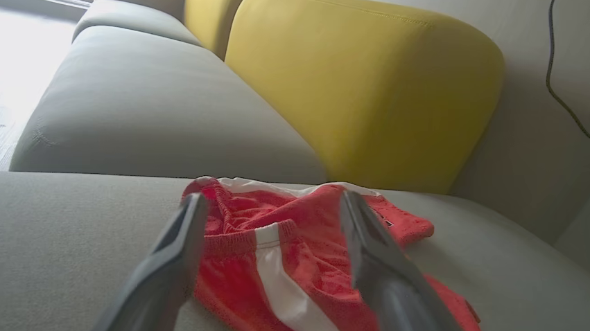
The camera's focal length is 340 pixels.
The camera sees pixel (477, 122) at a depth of 732 millimeters.
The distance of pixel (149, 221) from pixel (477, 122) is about 681 millimeters.
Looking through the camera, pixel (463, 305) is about 309 millimeters away.
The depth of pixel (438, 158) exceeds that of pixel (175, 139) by 178 millimeters.
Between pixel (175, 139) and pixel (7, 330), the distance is 407 millimeters.
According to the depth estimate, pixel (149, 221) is 316 millimeters from the camera.
